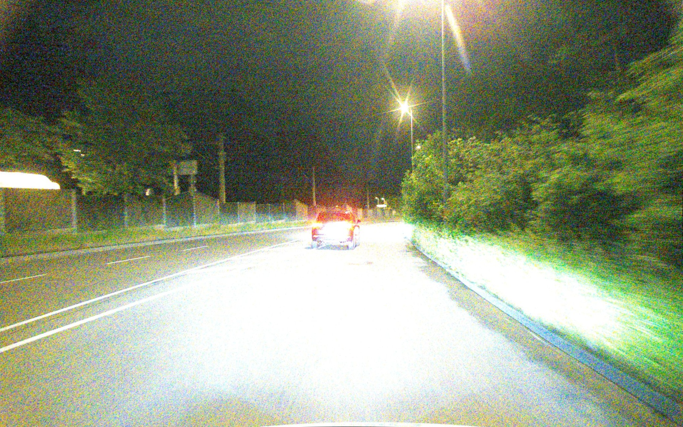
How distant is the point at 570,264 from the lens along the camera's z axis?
324 inches

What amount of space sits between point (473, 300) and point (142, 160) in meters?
20.4

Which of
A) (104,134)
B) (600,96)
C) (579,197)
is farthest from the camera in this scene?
(104,134)

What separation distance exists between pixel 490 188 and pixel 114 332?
10.5 m

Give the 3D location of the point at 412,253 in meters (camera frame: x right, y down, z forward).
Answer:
(2.57, 1.62, 22.64)

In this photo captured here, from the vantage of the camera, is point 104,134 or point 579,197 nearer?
point 579,197

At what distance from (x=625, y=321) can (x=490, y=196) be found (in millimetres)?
9446

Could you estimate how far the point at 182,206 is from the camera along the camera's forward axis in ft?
110

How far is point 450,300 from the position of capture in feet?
34.7

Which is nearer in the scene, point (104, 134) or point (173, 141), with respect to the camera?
point (104, 134)

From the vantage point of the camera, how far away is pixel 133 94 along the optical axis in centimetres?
2770

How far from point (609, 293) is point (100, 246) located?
20939 mm

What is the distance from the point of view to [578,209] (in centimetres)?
977

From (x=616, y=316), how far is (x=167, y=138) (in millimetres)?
25571

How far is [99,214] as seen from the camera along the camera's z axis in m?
25.3

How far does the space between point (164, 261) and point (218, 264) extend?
226cm

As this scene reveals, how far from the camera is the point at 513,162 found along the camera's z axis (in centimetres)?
1609

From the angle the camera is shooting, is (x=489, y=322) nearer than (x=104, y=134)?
Yes

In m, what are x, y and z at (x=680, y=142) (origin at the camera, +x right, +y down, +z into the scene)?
(2.56, -0.49, 4.40)

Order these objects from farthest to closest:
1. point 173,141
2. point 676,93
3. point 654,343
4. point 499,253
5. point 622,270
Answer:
point 173,141 → point 499,253 → point 622,270 → point 676,93 → point 654,343

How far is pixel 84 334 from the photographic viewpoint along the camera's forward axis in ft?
23.9

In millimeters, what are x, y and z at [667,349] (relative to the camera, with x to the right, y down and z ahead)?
(2616, 1084, 4697)

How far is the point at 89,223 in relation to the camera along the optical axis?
24.6 m
